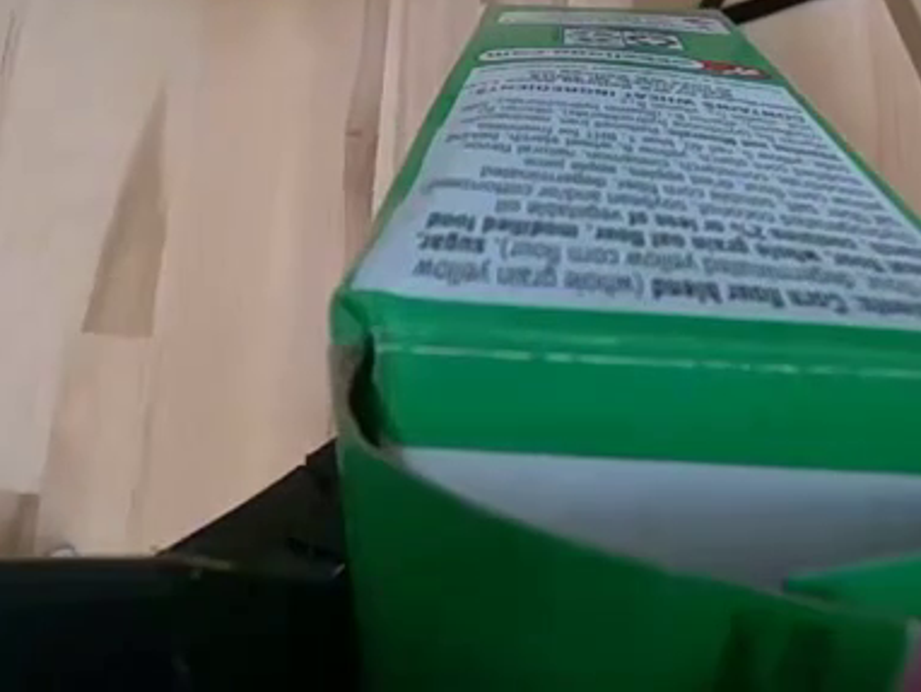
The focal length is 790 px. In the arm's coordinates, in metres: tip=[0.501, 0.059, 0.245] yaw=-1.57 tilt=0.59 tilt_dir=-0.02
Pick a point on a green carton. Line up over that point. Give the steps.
Green carton: at (702, 423)
Going straight down, the gripper lands at: (609, 393)
Offset right in the image: about 0.000 m
Offset up in the image: about -0.006 m
Image right, in the arm's axes = (cos(yaw), sin(yaw)) = (cos(-1.57), sin(-1.57)) = (0.001, -1.000)
Image up, in the arm's axes = (-sin(yaw), cos(yaw)) = (1.000, 0.001)
Move = offset right * image right + offset up * image up = 0.000 * (0.001, -1.000) + (-0.006) * (1.000, 0.001) = (-0.006, 0.000) m
Goal = tip + move = (0.501, 0.059) + (-0.006, 0.000) = (0.495, 0.059) m
Distance to move = sqrt((-0.006)^2 + 0.000^2) = 0.006 m
Lined up to begin with (within 0.02 m)? 0.006 < 0.02, so yes
